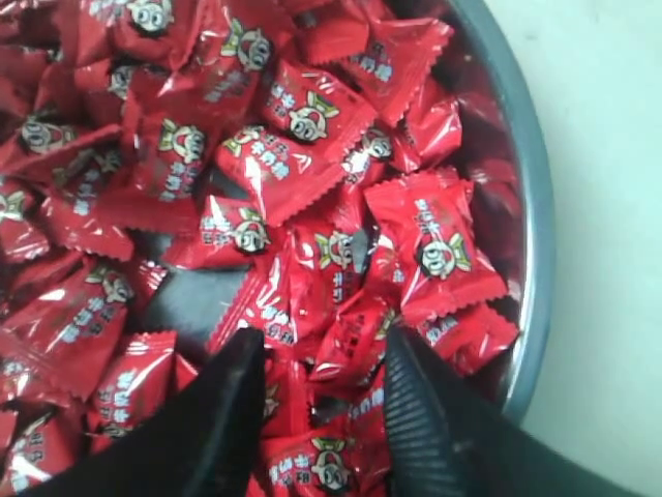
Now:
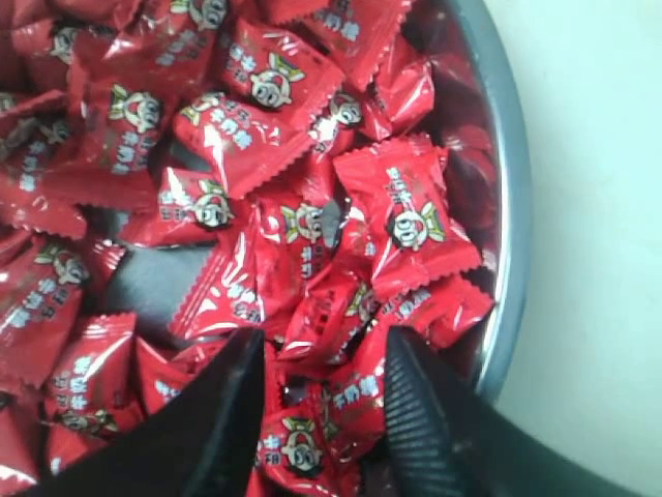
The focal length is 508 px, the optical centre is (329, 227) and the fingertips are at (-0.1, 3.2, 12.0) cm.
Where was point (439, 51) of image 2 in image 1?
[465, 91]
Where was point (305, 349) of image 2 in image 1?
[335, 371]
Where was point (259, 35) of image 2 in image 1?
[298, 75]
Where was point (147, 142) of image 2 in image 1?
[193, 172]
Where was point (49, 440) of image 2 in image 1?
[91, 451]
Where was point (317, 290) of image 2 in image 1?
[347, 314]
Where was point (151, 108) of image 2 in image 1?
[197, 140]
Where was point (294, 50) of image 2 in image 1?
[330, 89]
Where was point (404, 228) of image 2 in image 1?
[433, 257]
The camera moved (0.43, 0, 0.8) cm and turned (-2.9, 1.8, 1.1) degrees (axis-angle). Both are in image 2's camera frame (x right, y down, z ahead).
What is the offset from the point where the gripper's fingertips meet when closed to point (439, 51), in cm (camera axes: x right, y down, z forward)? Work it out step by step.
In image 1: (465, 91)
Lens distortion: small, but the parallax is too slight for a reliable depth
Estimated depth: about 13.8 cm
Right of the camera = (x - centre x) * depth / focal length = (439 - 329) * 13.8 / 508 = 3.0 cm
Down from the camera = (y - centre y) * depth / focal length = (51 - 227) * 13.8 / 508 = -4.8 cm
Offset = (right, down, depth) - fingertips = (3.0, -4.8, 13.8) - (-0.1, 3.2, 12.0) = (3.1, -8.0, 1.8) cm
Between the fingers? no
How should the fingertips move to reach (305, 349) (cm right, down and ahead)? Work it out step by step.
In image 1: (335, 371)
Lens distortion: small
With the camera's turn undone = (335, 371) rotated by (2.9, -1.8, -1.1) degrees = (322, 344)
Shift in x = 322 - 305 = 17 px
Pixels from centre = 322 - 329 = -7 px
Depth = (focal length * move right - pixels from centre * move ahead) / shift = (508 * 0.43 - (-7) * 0.8) / 17 = (218.44 - (-5.6)) / 17 = 224.04 / 17 = 13.2 cm
Right of the camera = (x - centre x) * depth / focal length = (305 - 329) * 13.2 / 508 = -0.6 cm
Down from the camera = (y - centre y) * depth / focal length = (349 - 227) * 13.2 / 508 = 3.2 cm
Offset = (right, down, depth) - fingertips = (-0.6, 3.2, 13.2) - (-0.1, 3.2, 12.0) = (-0.5, 0.0, 1.2) cm
Between the fingers? maybe
